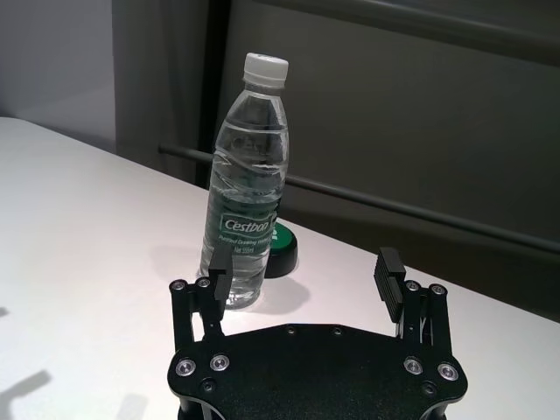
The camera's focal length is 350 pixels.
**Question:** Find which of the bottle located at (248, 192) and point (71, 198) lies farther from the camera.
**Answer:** Point (71, 198)

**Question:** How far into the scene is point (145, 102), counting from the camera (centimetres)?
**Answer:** Around 67.4 centimetres

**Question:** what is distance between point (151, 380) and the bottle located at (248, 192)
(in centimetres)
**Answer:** Around 15.8 centimetres

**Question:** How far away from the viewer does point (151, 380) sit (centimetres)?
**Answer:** Around 25.4 centimetres

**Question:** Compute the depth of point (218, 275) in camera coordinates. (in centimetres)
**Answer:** Around 15.1 centimetres

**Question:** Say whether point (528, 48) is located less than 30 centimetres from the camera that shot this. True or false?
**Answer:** False

